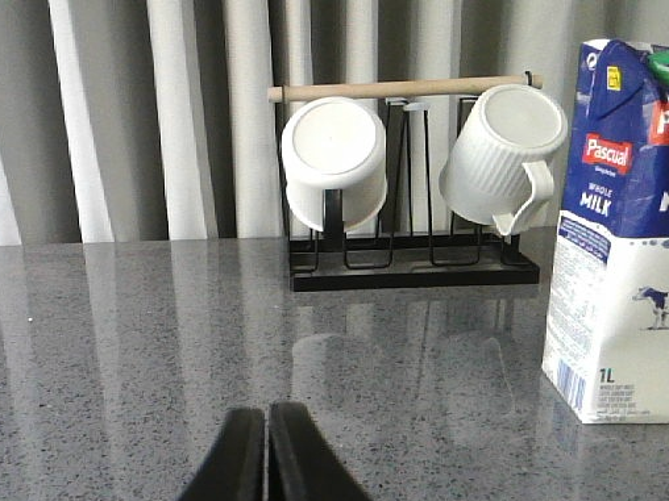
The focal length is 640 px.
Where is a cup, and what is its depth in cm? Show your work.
Location: (497, 180)
Opposite edges: (478, 223), (538, 91)
Span in the image = sqrt((538 - 478)^2 + (223 - 91)^2) = 145 px
True span: about 11.6 cm
Depth = focal length * true span / span in the image = 640 * 11.6 / 145 = 51.2 cm
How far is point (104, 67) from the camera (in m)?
0.71
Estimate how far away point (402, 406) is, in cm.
38.6
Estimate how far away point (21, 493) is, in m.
0.33
